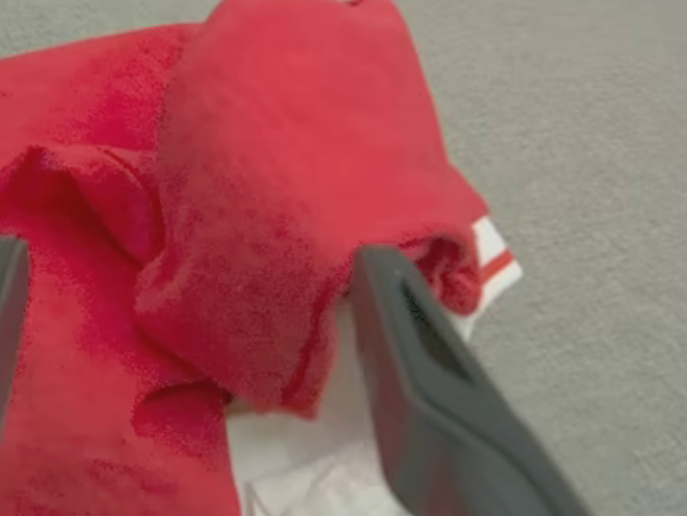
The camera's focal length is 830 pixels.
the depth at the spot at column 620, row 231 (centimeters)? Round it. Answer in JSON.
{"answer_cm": 32}
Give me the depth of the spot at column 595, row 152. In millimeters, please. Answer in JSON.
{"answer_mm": 360}
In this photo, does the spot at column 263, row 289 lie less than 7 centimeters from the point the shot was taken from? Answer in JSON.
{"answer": false}
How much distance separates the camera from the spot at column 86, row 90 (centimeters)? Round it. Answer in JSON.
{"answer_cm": 17}
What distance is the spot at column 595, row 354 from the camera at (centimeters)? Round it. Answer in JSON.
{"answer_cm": 27}
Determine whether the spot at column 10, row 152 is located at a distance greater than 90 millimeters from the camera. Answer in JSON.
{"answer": true}
